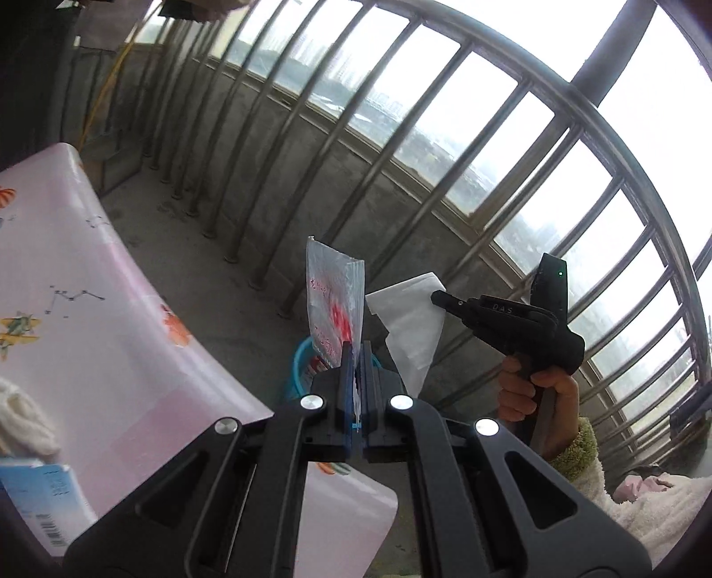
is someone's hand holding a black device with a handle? yes, on the right
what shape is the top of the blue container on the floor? its top looks round.
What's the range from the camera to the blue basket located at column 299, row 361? 0.623 metres
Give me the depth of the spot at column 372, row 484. 0.233 metres
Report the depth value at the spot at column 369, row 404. 0.083 metres
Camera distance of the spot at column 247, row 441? 0.066 metres
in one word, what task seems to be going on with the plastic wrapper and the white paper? tidying
